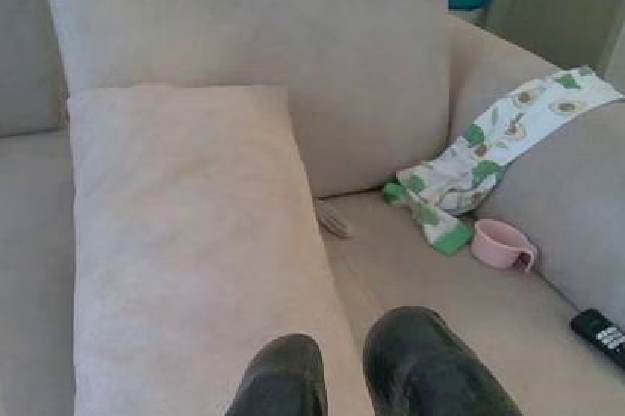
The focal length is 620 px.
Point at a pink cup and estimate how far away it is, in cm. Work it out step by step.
Location: (501, 244)
Opposite edges: (474, 239), (538, 252)
Size in pixels = √((538 - 474)² + (252 - 239)²) = 65 px
True size ≈ 9.1 cm
Depth = focal length · true size / size in pixels = 620 · 9.1 / 65 = 86.8 cm
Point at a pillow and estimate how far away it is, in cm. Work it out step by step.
Location: (323, 8)
Opposite edges: (62, 56), (447, 56)
Size in pixels = 447 - 62 = 385 px
True size ≈ 57.2 cm
Depth = focal length · true size / size in pixels = 620 · 57.2 / 385 = 92.1 cm
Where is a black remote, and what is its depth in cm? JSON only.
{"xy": [592, 325], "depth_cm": 78.3}
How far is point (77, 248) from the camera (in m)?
0.653
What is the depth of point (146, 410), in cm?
51.3
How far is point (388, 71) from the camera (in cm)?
92.8
